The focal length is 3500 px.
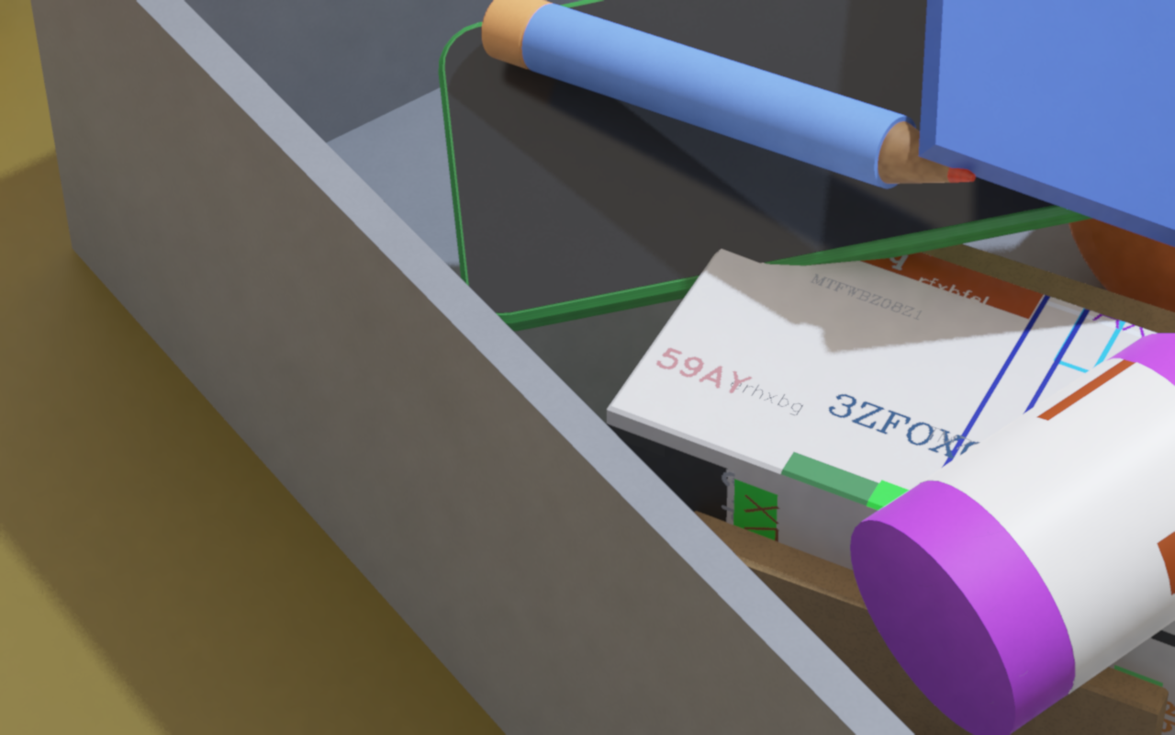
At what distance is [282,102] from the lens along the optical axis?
73.7cm

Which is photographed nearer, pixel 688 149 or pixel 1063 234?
pixel 688 149

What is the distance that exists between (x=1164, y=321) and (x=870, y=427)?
91 mm

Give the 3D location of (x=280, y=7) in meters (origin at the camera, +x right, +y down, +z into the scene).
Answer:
(-0.076, -0.088, 0.860)

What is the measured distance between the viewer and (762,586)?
2.113ft

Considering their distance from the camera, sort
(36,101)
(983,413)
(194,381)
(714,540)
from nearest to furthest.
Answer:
(714,540) < (983,413) < (194,381) < (36,101)

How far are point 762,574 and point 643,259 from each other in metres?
0.082

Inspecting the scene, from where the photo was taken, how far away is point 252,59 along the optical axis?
0.865 metres

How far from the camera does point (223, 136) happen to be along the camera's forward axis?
2.470ft

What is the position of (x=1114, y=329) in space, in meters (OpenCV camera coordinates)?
(0.115, -0.008, 0.762)

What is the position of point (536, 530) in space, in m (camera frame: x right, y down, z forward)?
(-0.010, 0.033, 0.704)

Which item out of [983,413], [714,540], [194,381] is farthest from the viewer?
[194,381]

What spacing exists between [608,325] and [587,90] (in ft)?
0.245

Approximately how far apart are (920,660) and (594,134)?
6.52 inches

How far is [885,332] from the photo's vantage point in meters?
0.762

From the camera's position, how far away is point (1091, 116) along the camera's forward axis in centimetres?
74.9

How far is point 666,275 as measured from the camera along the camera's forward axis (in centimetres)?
78.1

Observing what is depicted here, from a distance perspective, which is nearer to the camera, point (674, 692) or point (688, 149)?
point (674, 692)

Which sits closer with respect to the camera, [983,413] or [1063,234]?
[983,413]

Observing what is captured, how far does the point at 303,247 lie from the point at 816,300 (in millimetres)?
114

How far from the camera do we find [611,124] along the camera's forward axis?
79.8cm

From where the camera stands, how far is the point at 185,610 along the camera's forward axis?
0.798 metres

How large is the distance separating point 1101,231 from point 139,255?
228 millimetres
